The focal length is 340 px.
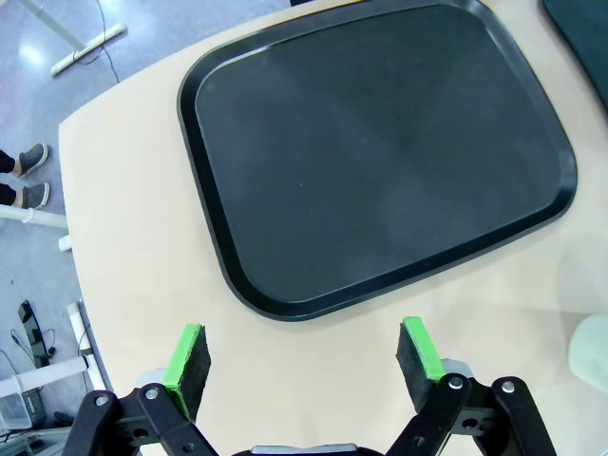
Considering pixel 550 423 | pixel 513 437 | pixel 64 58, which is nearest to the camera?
pixel 513 437

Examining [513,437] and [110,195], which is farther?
[110,195]

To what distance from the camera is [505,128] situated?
10.75 inches

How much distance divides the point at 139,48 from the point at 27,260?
3.775 feet

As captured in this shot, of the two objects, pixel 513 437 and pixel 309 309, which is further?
pixel 309 309

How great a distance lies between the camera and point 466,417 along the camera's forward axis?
0.284 ft

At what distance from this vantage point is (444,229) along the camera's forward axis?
10.65 inches

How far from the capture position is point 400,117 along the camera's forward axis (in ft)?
0.929

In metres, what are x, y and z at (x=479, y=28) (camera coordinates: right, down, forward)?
(0.188, -0.219, 0.285)

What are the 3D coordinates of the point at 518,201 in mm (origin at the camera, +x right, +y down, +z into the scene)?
(193, -30, 266)

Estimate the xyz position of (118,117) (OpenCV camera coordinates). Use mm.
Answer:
(-196, -125, 315)

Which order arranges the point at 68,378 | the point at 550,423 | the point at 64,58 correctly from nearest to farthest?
the point at 550,423 < the point at 68,378 < the point at 64,58

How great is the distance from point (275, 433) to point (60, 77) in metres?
1.988

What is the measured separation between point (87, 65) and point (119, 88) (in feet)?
5.106

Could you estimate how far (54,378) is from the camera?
954 mm

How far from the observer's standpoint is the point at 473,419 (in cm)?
8.8

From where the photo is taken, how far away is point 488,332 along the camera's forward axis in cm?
26.1

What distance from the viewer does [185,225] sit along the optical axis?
0.295 metres

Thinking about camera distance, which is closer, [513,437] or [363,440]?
[513,437]

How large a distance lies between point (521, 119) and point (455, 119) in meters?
0.073

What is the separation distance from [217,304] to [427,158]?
0.720ft

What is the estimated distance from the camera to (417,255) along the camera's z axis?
27.1 cm

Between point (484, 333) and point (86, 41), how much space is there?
208.1 centimetres
